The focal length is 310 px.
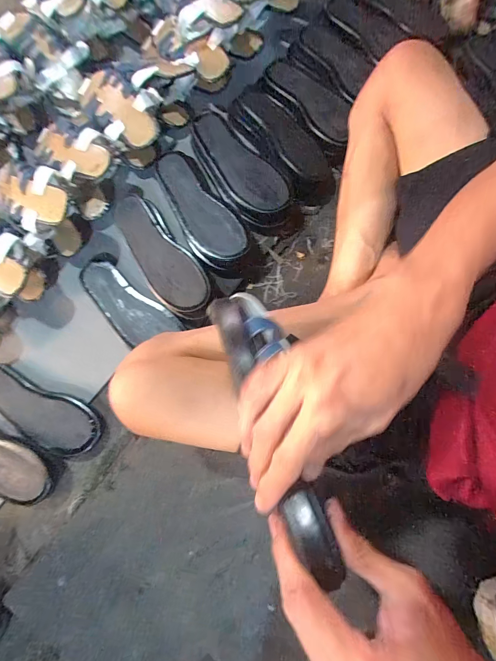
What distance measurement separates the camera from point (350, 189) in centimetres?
49.6

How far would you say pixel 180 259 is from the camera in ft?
1.833

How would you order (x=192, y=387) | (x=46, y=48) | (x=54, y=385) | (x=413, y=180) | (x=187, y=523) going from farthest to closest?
(x=46, y=48), (x=54, y=385), (x=187, y=523), (x=413, y=180), (x=192, y=387)

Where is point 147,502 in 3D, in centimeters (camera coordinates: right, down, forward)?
(-16.8, 28.9, 52.7)

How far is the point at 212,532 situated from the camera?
0.522 meters

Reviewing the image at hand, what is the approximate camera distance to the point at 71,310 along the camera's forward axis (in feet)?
1.987

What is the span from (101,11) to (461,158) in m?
0.827

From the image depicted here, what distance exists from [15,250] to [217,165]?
1.294ft

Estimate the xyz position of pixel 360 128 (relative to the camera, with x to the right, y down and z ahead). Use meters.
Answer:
(0.171, -0.308, 0.479)

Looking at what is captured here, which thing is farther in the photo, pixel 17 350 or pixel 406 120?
pixel 17 350

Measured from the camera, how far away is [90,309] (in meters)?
0.602

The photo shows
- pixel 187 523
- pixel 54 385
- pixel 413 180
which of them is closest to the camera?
pixel 413 180

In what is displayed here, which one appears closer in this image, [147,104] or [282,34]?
[147,104]

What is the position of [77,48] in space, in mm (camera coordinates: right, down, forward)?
(-353, -581, 648)

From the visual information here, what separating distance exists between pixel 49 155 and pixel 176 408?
22.48 inches

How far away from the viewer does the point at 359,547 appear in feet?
0.685

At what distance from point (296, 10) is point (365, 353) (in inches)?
34.04

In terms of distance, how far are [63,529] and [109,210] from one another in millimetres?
579

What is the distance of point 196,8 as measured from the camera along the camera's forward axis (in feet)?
1.930

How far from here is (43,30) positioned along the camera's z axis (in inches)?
26.03

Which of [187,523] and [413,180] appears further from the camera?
[187,523]

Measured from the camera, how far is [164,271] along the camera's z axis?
566mm

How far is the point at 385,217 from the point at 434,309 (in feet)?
1.095
